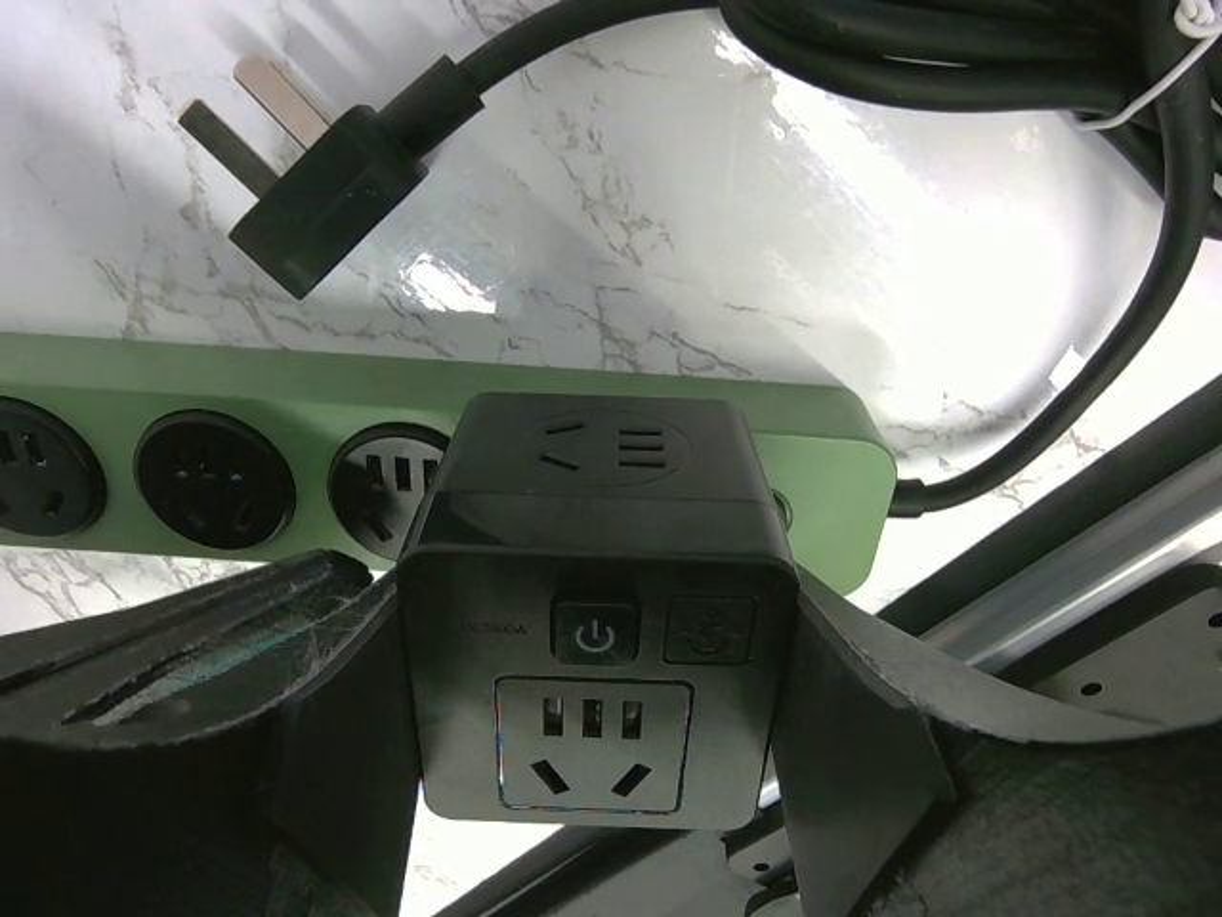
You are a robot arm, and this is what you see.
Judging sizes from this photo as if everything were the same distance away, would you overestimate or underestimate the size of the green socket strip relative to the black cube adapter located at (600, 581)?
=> Underestimate.
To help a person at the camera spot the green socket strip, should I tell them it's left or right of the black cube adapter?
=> Right.
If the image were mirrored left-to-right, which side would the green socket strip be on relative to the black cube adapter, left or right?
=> Left.
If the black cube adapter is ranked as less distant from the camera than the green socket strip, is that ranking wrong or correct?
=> Correct.
